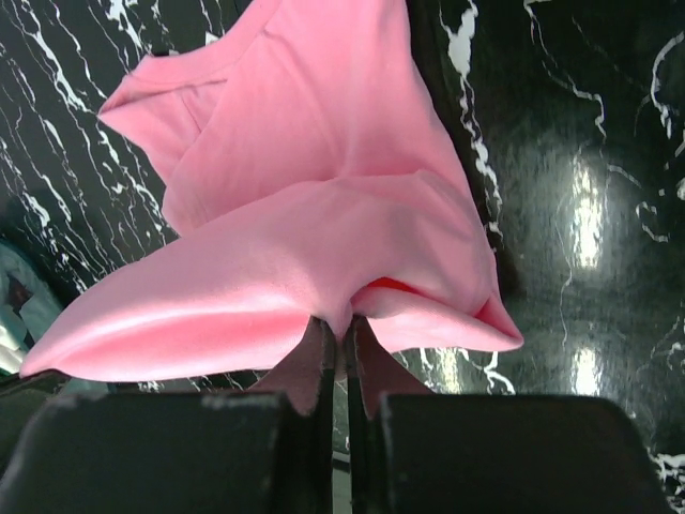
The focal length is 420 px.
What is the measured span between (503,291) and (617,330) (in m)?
0.07

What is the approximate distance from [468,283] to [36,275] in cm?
57.4

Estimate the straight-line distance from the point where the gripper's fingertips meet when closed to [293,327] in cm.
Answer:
2.2

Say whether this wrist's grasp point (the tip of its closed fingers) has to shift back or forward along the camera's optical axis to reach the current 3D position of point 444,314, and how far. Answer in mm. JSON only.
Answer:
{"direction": "forward", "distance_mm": 34}

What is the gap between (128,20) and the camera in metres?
0.28

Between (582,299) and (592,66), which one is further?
(582,299)

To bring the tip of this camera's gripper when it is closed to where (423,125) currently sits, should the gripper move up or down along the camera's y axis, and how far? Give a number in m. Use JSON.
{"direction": "up", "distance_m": 0.091}

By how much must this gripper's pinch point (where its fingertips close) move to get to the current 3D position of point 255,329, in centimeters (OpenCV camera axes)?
(-3.6, 0.8, 2.2)

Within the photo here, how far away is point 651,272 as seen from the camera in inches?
8.51

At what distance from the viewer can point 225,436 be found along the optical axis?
0.105ft

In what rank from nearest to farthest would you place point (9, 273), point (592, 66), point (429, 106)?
point (592, 66) → point (429, 106) → point (9, 273)

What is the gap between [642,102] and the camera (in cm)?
18.1

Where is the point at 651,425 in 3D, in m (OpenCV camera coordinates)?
(0.194, 0.104, 0.263)

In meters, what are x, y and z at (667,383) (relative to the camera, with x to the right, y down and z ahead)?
(0.189, 0.072, 0.244)

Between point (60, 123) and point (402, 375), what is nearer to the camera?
point (402, 375)

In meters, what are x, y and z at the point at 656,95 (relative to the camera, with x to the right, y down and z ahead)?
(0.133, -0.071, 0.178)

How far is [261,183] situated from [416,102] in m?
0.12

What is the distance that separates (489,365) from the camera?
0.30 metres

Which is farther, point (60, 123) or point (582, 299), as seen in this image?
point (60, 123)

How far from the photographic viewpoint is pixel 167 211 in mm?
344

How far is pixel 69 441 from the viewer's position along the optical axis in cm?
3.2

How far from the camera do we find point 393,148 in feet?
0.76

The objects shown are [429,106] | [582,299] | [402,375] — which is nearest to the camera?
[402,375]

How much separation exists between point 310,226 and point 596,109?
5.60 inches

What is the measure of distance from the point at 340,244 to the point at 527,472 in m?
0.13

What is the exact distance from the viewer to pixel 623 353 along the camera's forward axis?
9.71 inches
